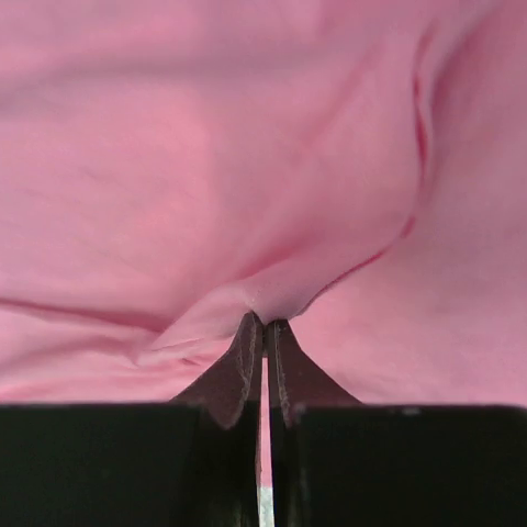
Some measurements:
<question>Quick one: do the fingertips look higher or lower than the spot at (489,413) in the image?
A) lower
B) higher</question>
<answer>B)</answer>
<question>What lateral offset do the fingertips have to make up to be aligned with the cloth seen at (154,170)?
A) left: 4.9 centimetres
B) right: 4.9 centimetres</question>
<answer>A)</answer>
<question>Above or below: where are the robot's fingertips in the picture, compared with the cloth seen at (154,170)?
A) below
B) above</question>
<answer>A)</answer>
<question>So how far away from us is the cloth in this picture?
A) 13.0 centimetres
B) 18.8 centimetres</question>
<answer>B)</answer>
